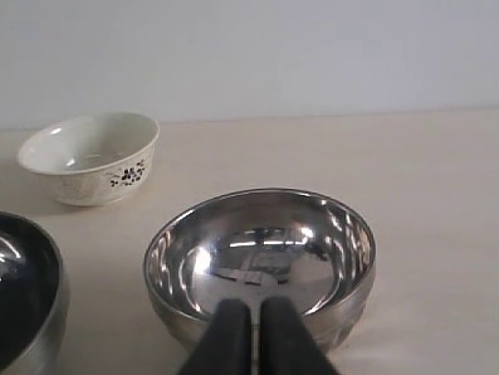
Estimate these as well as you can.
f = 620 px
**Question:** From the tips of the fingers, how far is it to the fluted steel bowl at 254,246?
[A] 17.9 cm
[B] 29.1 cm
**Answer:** B

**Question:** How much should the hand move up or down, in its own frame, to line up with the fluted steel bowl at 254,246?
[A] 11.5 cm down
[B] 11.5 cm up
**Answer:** A

